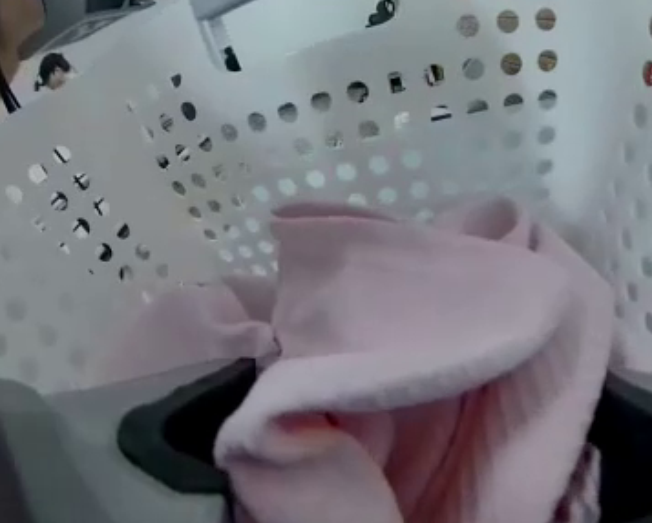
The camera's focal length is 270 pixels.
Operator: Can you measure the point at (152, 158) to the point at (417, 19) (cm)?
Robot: 14.7 cm
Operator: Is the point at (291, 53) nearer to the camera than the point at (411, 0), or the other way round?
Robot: The point at (411, 0)
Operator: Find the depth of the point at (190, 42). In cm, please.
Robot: 9.8 cm
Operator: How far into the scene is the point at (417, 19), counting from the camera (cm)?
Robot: 7.5 cm
